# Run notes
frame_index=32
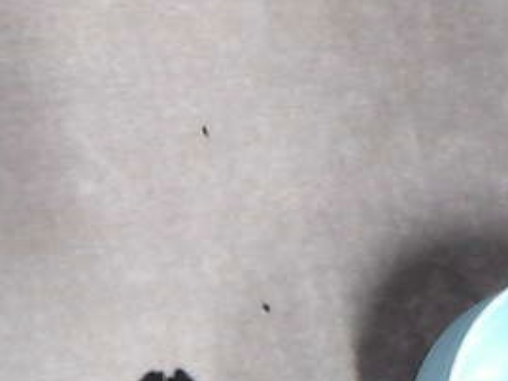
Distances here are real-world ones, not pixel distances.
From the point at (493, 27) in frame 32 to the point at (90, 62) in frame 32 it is 19.0 cm.
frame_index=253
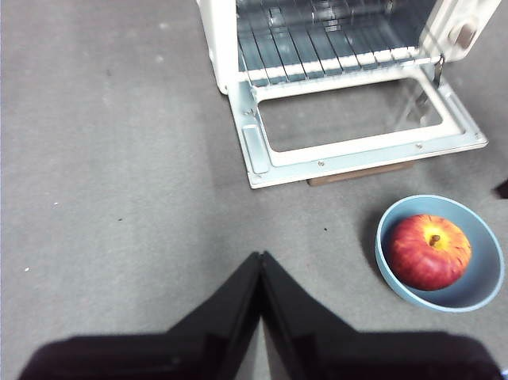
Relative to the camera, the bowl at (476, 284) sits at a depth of 35.2 cm.
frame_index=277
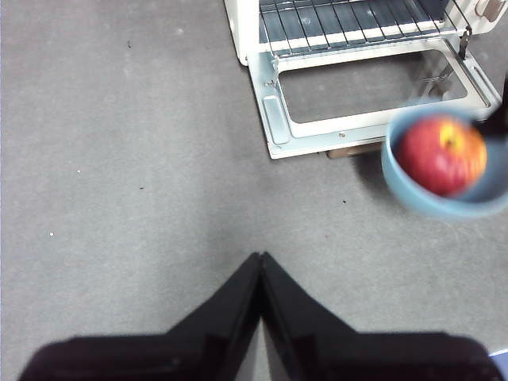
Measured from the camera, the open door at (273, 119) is 41.4 cm away.
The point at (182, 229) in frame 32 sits 32.1 cm from the camera.
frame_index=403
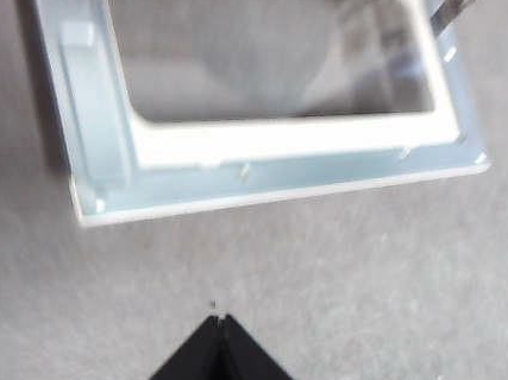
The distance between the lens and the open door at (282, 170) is 27.8 cm.
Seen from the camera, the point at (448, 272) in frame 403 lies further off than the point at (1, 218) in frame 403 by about 16.6 cm.
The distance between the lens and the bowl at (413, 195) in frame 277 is 32.9 cm.
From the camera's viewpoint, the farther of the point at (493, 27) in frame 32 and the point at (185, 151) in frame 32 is the point at (493, 27) in frame 32.
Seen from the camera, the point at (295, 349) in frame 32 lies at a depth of 32.8 cm.
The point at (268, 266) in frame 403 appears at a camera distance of 31.4 cm.
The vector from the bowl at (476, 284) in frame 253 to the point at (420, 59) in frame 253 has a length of 30.3 cm.
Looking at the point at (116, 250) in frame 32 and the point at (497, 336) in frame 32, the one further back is the point at (497, 336) in frame 32.
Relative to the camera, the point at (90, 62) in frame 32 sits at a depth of 32.3 cm.
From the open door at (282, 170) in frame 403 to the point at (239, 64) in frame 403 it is 9.1 cm.
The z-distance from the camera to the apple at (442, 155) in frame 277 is 32.8 cm.
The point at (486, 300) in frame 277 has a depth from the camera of 36.5 cm.
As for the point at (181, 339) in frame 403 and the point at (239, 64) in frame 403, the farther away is the point at (239, 64) in frame 403.
